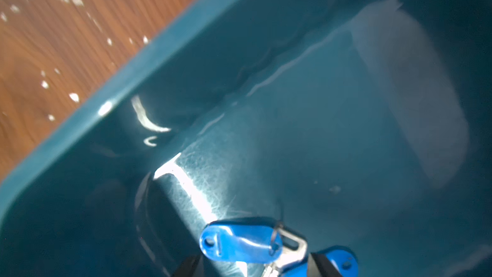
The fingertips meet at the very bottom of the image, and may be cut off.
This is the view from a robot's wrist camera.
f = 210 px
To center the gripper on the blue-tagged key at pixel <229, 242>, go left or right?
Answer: left
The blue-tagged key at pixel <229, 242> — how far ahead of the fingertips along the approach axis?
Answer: 2.5 centimeters
